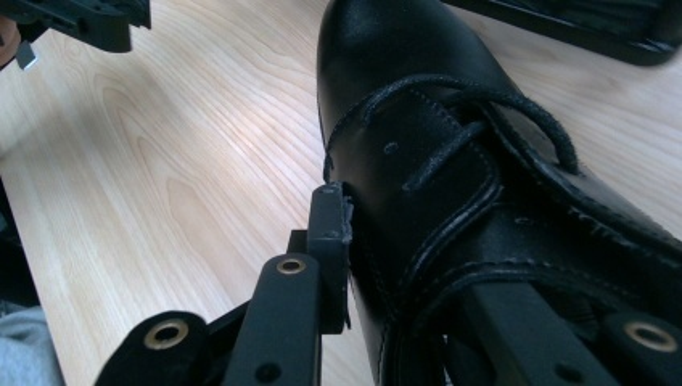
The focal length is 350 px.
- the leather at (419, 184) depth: 0.08 m
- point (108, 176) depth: 0.28 m
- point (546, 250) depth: 0.07 m
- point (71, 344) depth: 0.23 m
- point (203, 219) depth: 0.23 m
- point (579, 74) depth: 0.19 m
